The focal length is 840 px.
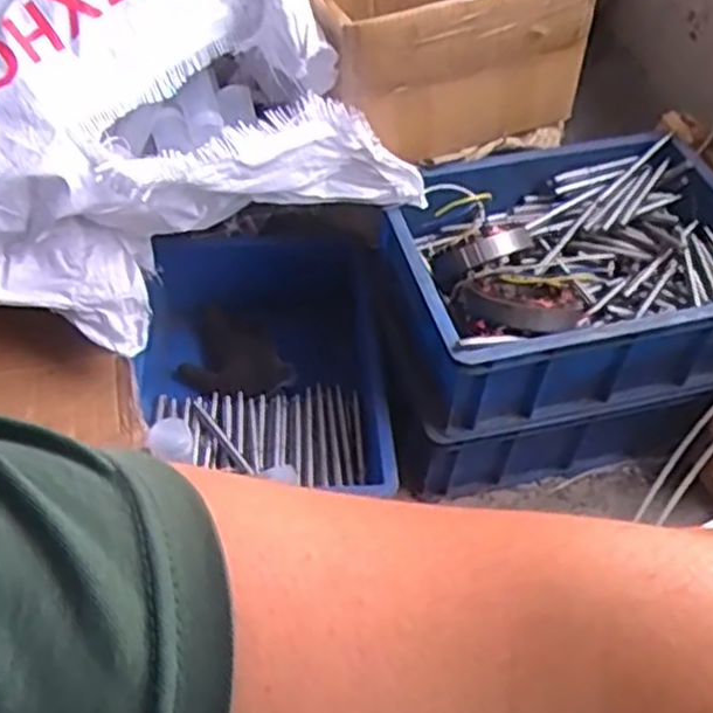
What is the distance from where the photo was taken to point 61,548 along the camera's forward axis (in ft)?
0.615

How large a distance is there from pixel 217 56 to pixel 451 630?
887 millimetres

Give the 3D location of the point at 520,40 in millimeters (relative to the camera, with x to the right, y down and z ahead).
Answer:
(190, -367, 966)

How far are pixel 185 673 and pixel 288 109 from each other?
74.0 cm

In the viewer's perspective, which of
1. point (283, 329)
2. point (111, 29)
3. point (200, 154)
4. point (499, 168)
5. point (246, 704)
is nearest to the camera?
point (246, 704)

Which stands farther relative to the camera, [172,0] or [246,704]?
[172,0]

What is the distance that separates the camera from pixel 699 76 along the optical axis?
1.548 metres

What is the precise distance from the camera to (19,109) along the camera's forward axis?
0.830m

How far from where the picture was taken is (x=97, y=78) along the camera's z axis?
0.892 m

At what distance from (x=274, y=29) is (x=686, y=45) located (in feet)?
3.136

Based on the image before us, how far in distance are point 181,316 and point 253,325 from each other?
104mm

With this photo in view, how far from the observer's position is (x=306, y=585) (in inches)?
7.88

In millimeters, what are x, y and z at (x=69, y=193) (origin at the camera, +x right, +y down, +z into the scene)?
(-285, -162, 810)

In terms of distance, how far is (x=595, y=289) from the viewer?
3.360ft

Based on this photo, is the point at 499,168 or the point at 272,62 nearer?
the point at 272,62

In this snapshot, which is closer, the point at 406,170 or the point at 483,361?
the point at 483,361

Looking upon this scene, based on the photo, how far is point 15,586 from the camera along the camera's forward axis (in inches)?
7.13

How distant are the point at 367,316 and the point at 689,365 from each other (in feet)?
1.415

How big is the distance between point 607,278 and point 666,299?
0.071 meters

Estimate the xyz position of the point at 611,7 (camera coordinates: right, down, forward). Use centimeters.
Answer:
(51.6, -70.7, 169.7)

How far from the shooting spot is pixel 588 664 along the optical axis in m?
0.189

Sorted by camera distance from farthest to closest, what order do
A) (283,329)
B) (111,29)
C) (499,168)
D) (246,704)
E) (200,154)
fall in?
(283,329), (499,168), (111,29), (200,154), (246,704)

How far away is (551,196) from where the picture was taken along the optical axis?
108.3cm
